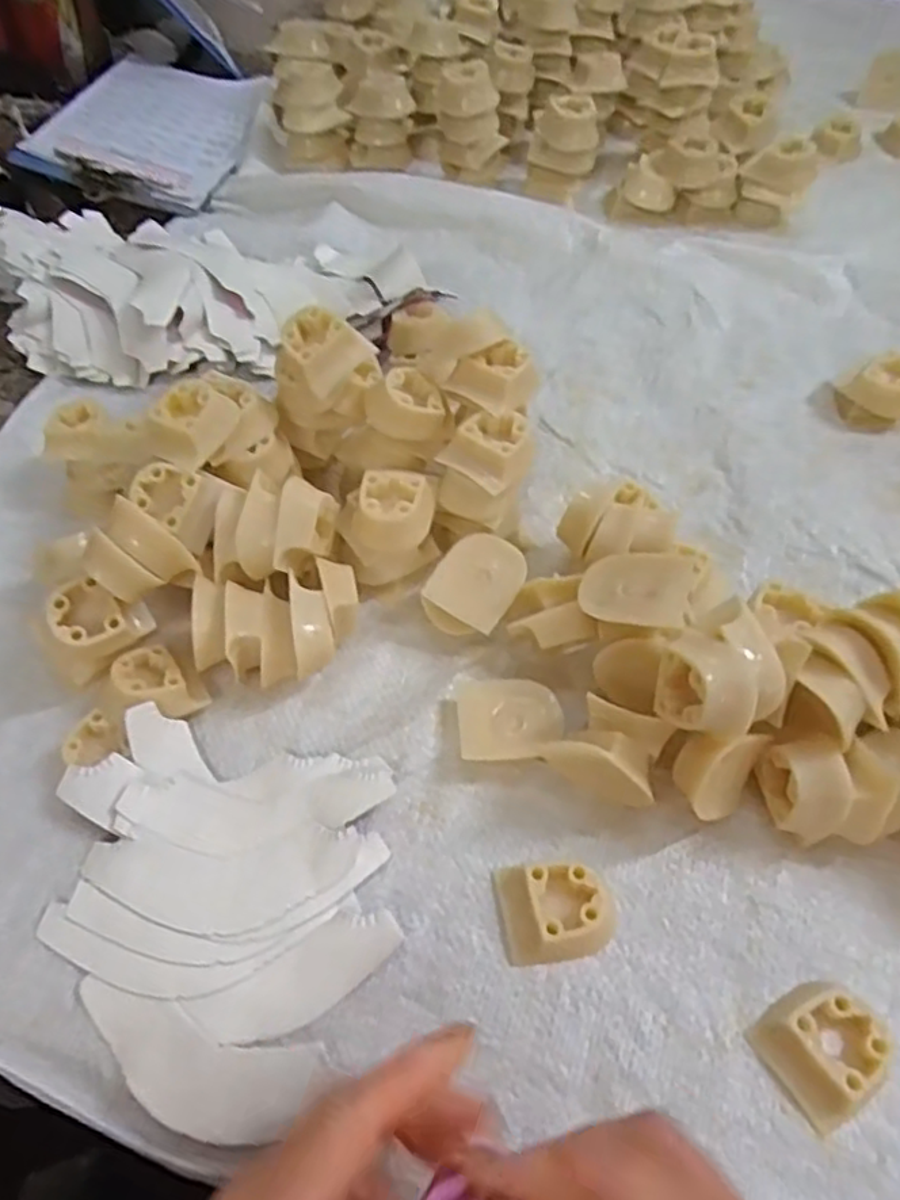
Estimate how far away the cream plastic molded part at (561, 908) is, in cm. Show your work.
Edge pixels: (498, 914), (616, 914)
Physical span ≈ 4.7 cm
Apparent span = 616 - 498 = 118 px
Focal length ≈ 780 px
Depth = focal length · physical span / apparent span = 780 · 4.7 / 118 = 31.1 cm
